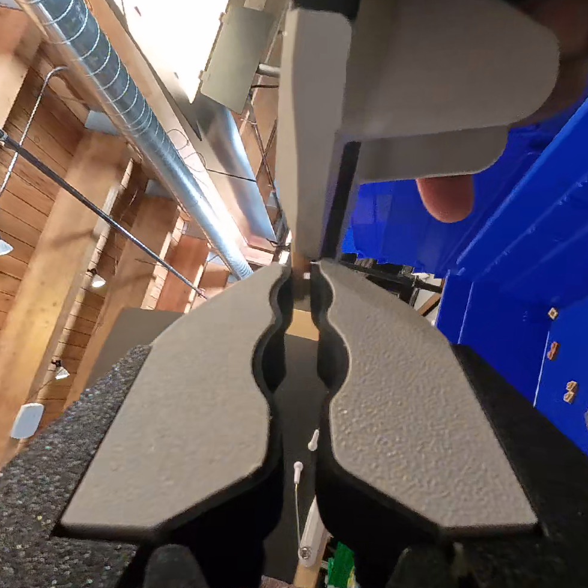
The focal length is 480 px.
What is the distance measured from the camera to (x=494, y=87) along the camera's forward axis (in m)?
0.106

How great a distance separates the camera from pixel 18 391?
11.282 feet

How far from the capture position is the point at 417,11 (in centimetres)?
10.7

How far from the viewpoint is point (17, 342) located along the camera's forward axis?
11.545 ft

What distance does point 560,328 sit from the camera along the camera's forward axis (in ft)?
1.388

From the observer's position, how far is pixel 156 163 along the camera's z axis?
3.571m

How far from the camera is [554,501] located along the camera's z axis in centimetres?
6.6

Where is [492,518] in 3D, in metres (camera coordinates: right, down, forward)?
(0.026, 0.030, 0.064)

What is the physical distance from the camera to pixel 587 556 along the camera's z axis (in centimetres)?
5.9

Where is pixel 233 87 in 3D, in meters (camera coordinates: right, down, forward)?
(-0.094, -0.322, 0.766)

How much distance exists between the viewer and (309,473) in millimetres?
549
